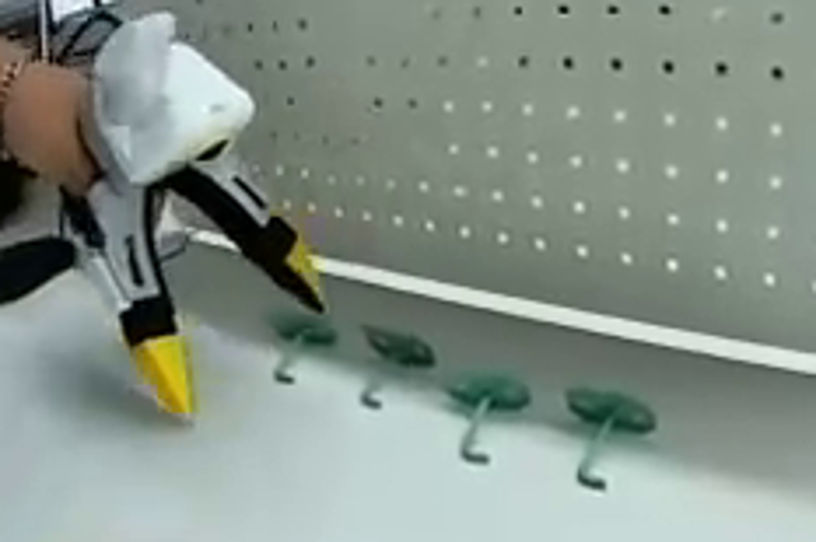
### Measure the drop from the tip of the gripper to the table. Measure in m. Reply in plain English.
The tool tip's height over the table is 0.126 m.

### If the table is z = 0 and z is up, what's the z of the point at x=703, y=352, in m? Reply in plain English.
The point at x=703, y=352 is 0.000 m above the table.

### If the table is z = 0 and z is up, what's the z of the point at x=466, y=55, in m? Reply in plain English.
Relative to the table, the height of the point at x=466, y=55 is 0.158 m.

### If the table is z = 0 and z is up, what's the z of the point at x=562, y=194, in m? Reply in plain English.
Measured up from the table, the point at x=562, y=194 is at 0.082 m.

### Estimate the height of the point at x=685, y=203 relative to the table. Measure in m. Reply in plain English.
Measured up from the table, the point at x=685, y=203 is at 0.085 m.

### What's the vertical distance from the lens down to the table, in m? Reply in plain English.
The lens's height over the table is 0.230 m.

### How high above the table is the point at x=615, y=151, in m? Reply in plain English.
Measured up from the table, the point at x=615, y=151 is at 0.109 m.

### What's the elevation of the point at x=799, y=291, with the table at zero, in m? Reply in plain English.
The point at x=799, y=291 is 0.046 m above the table.

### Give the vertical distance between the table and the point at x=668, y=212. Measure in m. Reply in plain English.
Relative to the table, the height of the point at x=668, y=212 is 0.079 m.

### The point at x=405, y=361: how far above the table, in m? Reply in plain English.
Measured up from the table, the point at x=405, y=361 is at 0.000 m.

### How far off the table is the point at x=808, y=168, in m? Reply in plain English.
Measured up from the table, the point at x=808, y=168 is at 0.110 m.

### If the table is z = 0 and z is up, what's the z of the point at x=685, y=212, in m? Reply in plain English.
Relative to the table, the height of the point at x=685, y=212 is 0.081 m.

